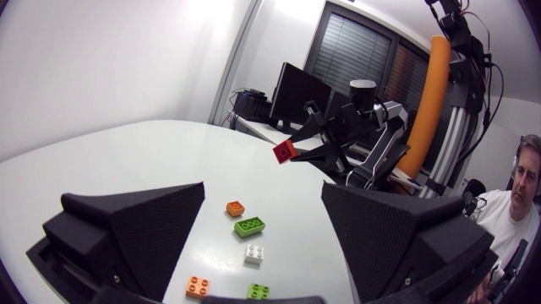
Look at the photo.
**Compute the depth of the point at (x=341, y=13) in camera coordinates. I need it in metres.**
roughly 2.137 m

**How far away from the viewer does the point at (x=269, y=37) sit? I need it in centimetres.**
roughly 216.8 cm

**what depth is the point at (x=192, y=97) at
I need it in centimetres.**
roughly 119.1 cm

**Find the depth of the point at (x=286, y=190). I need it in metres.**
roughly 0.638 m

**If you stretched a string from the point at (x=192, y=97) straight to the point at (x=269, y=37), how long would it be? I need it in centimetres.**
roughly 149.1 cm

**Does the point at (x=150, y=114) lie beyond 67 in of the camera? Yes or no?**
no

